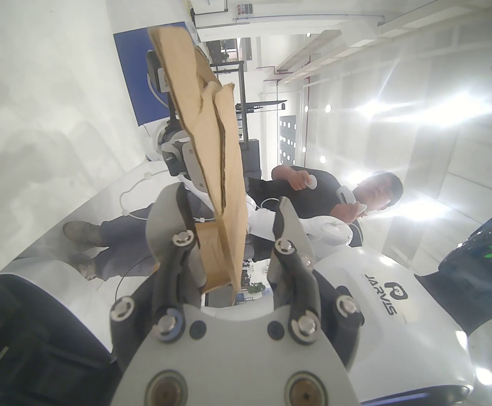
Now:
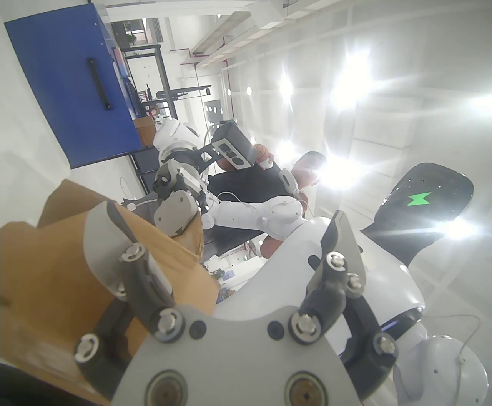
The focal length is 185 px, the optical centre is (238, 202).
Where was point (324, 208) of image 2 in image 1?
[396, 248]
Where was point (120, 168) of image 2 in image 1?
hidden
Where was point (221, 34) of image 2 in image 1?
[308, 52]
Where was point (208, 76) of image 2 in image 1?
[288, 93]
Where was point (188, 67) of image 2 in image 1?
[270, 84]
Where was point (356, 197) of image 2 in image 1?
[440, 244]
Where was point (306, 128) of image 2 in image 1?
[388, 153]
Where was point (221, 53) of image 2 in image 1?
[304, 70]
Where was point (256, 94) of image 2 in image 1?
[335, 112]
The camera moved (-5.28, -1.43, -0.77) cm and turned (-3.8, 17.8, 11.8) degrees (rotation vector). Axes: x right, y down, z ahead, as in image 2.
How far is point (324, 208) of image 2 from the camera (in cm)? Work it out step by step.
Same point in image 1: (396, 248)
Lens distortion: too large to triangulate
Estimated depth ~ 593.3 cm
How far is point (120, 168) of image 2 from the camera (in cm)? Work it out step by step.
Same point in image 1: hidden, so can't triangulate
Estimated depth ~ 339.3 cm
